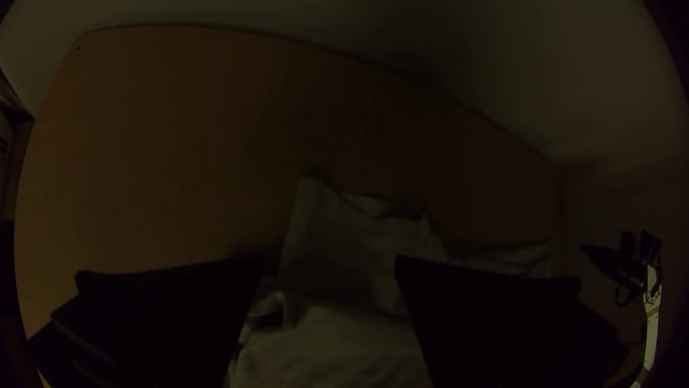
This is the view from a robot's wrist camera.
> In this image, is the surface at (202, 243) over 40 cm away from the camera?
No
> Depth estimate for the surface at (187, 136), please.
18.5 cm
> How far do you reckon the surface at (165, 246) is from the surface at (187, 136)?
9.5 cm
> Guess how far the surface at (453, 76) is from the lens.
30.6 cm
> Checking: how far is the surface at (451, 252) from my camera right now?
26.5 cm
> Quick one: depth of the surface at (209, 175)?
18.8 cm
